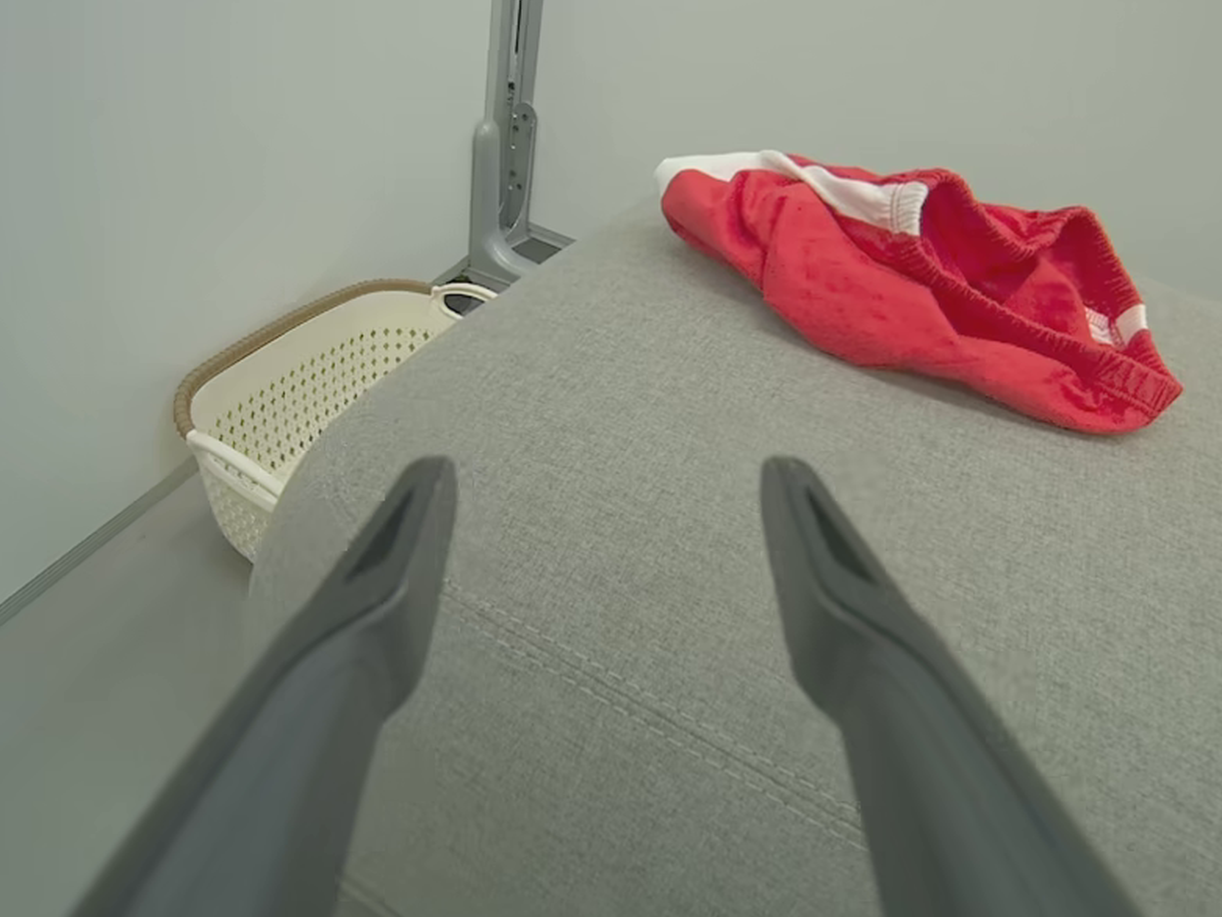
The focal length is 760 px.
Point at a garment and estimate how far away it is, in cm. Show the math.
Position in the image: (936, 285)
Edge pixels: (662, 193), (1151, 341)
Span in pixels = √((1151 - 662)² + (341 - 193)²) = 511 px
True span ≈ 25.4 cm
Depth = focal length × true span / span in pixels = 760 × 25.4 / 511 = 37.8 cm
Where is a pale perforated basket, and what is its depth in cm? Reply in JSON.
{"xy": [276, 387], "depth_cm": 68.3}
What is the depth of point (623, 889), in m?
0.252
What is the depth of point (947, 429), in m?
0.323
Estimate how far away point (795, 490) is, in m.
0.097
